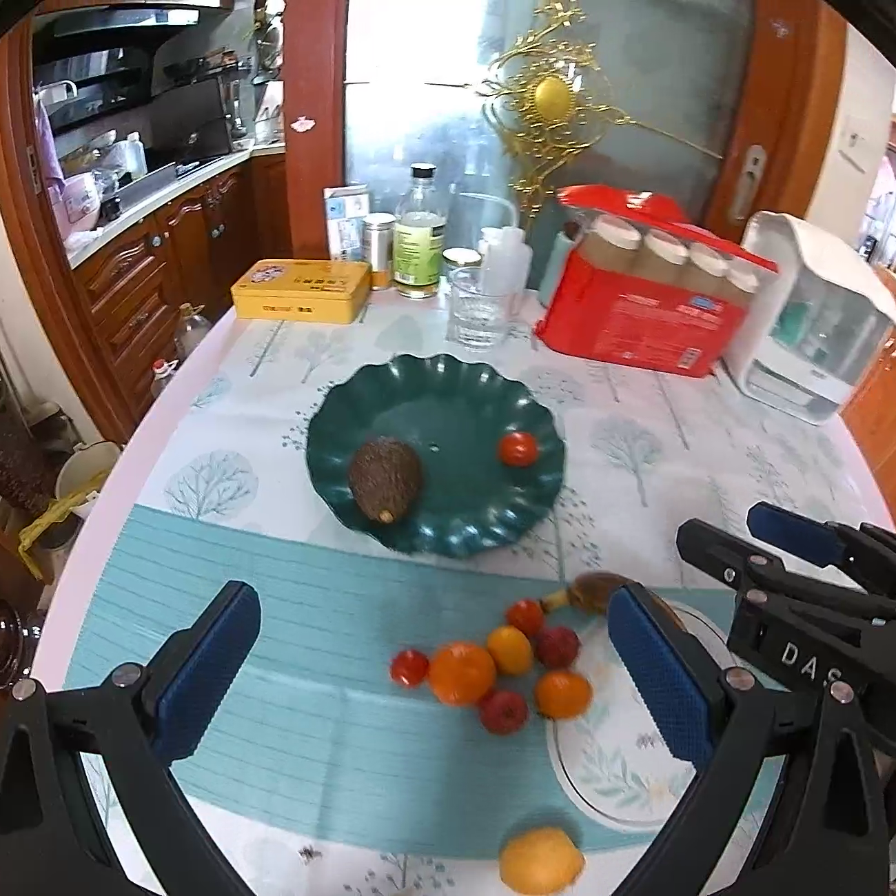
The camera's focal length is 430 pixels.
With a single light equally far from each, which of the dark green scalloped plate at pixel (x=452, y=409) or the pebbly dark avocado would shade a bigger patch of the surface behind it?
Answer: the dark green scalloped plate
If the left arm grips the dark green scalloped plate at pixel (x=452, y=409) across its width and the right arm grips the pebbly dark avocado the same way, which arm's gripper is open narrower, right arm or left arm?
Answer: right arm
